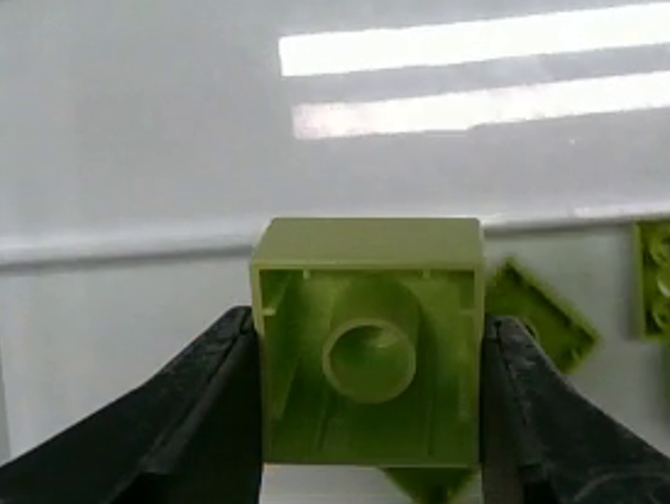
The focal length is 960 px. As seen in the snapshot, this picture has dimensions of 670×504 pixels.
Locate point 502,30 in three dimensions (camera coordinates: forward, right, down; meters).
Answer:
(0.255, 0.045, -0.060)

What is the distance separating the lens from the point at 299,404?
0.492 ft

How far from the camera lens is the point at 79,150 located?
0.921ft

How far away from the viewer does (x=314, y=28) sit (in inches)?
10.44

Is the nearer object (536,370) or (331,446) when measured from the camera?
(536,370)

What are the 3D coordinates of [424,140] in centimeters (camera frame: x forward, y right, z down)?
(26.1, 2.5, -3.0)

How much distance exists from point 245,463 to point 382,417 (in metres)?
0.029

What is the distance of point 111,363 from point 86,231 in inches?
1.52

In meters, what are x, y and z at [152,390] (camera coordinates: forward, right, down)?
(0.110, -0.020, 0.015)

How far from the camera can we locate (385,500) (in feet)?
0.884

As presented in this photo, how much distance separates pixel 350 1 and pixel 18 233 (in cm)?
11.8

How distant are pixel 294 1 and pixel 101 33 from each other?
57mm

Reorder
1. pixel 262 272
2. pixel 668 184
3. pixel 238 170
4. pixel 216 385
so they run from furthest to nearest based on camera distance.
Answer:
1. pixel 238 170
2. pixel 668 184
3. pixel 262 272
4. pixel 216 385

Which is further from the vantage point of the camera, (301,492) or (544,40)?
(301,492)

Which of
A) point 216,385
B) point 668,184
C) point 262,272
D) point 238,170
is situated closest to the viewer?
point 216,385

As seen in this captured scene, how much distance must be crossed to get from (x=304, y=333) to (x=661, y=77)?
0.147 metres

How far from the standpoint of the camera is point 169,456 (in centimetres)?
9.0

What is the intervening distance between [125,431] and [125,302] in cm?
18.7

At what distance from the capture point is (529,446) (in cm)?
9.1

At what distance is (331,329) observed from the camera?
0.142 m

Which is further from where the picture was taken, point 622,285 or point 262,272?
point 622,285

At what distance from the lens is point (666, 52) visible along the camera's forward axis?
247 mm

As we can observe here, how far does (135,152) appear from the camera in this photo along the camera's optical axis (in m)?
0.278
